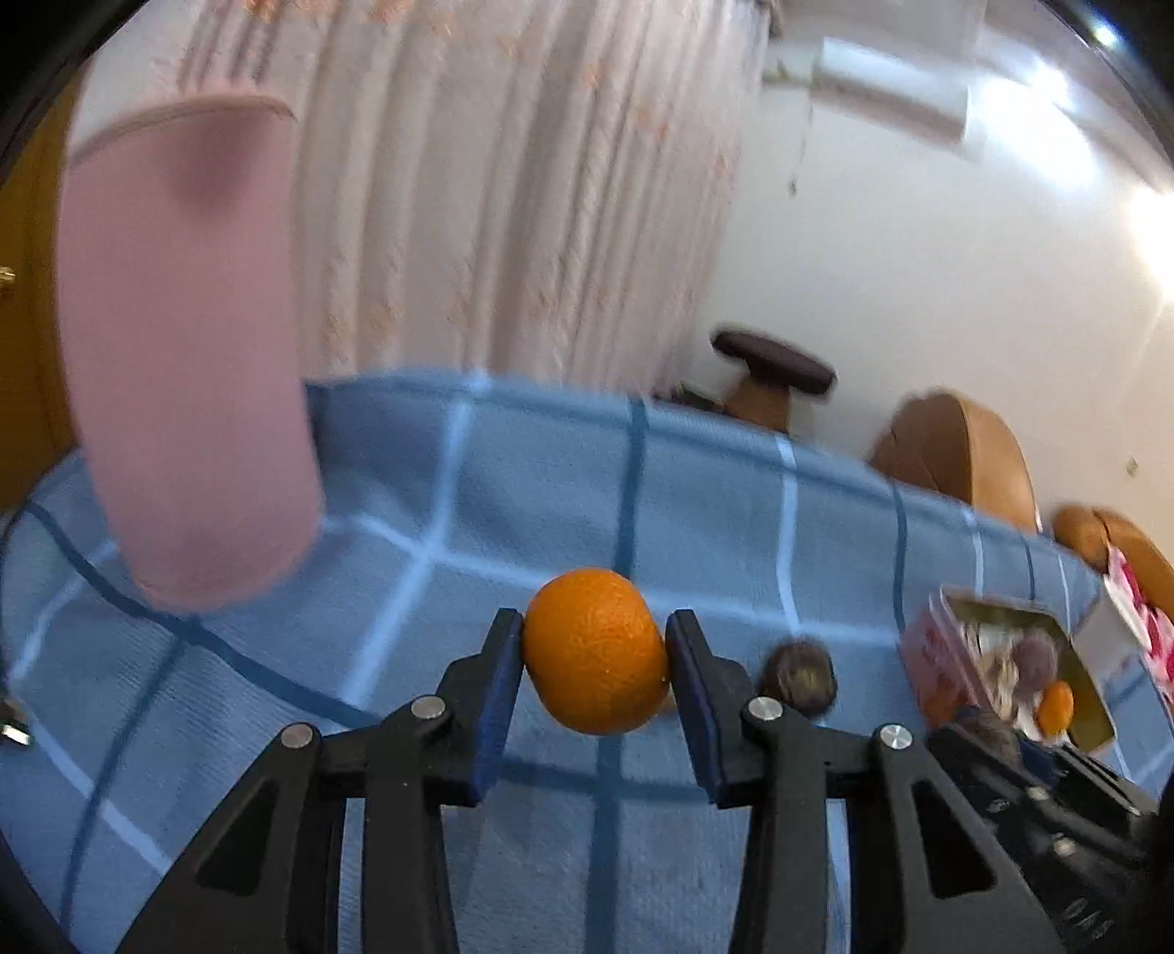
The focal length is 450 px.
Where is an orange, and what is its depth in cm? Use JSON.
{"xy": [595, 650], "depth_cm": 10.1}
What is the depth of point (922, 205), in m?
1.438
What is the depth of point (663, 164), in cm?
136.1
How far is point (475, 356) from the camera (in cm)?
118.7
